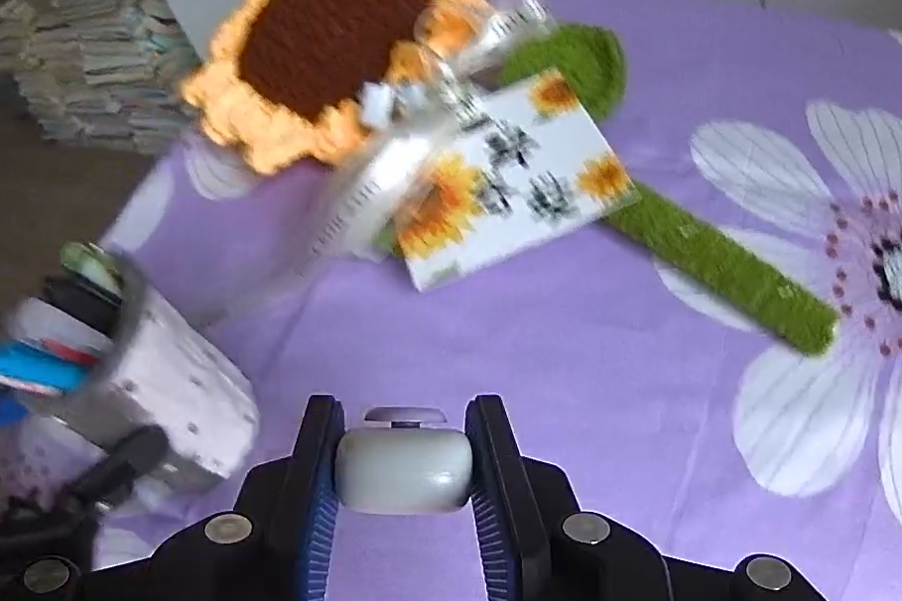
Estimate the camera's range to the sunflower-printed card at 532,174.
28.0 cm
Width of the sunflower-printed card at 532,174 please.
10.0 cm
